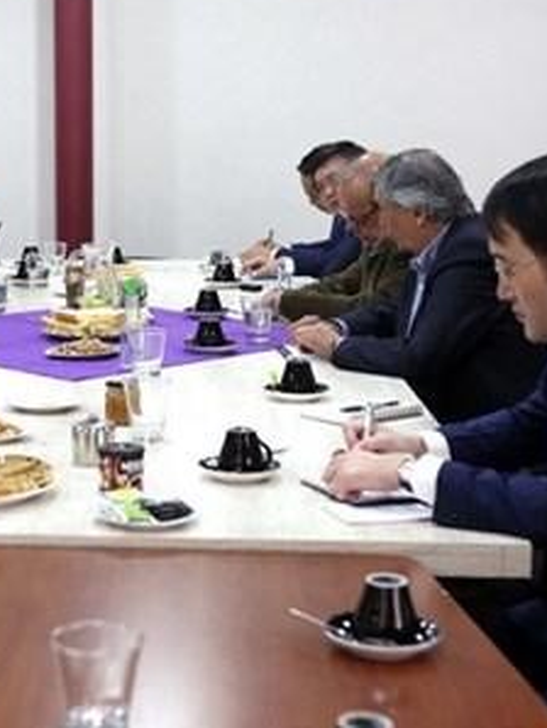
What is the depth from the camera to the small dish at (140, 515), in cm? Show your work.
Edge pixels: (98, 512), (195, 515)
Actual size across the line of sight ≈ 13.9 cm
Size in the image = sqrt((195 - 98)^2 + (515 - 512)^2) = 97 px
Focal length ≈ 1420 px
Distance = focal length * actual size / size in the image = 1420 * 13.9 / 97 = 203.5 cm
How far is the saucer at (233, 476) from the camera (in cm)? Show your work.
Edge pixels: (199, 469), (278, 473)
Actual size across the line of sight ≈ 12.8 cm
Size in the image = sqrt((278 - 199)^2 + (473 - 469)^2) = 79 px
Distance = focal length * actual size / size in the image = 1420 * 12.8 / 79 = 230.1 cm
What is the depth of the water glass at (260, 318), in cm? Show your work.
Edge pixels: (257, 293), (260, 343)
Actual size across the line of sight ≈ 13.7 cm
Size in the image = sqrt((260 - 257)^2 + (343 - 293)^2) = 50 px
Distance = focal length * actual size / size in the image = 1420 * 13.7 / 50 = 389.1 cm
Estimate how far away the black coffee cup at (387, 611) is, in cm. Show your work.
Edge pixels: (387, 571), (387, 640)
Actual size across the line of sight ≈ 7.8 cm
Size in the image = 640 - 571 = 69 px
Distance = focal length * actual size / size in the image = 1420 * 7.8 / 69 = 160.5 cm
